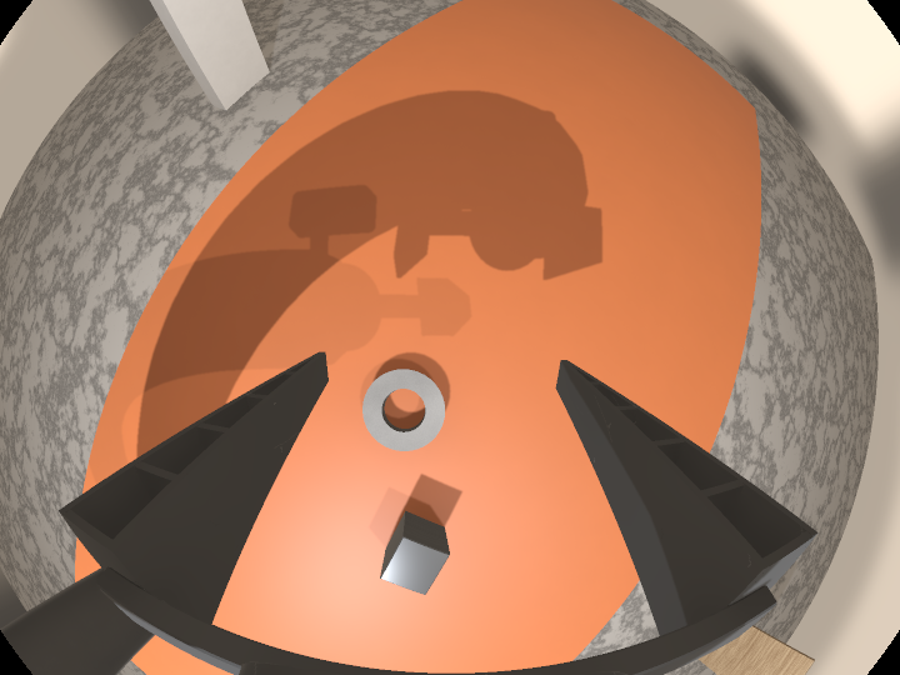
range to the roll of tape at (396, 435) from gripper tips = 0.108 m
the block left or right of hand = left
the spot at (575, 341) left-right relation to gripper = right
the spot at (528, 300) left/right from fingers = right: 0.071 m
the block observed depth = 0.193 m
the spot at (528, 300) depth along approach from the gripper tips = 0.136 m
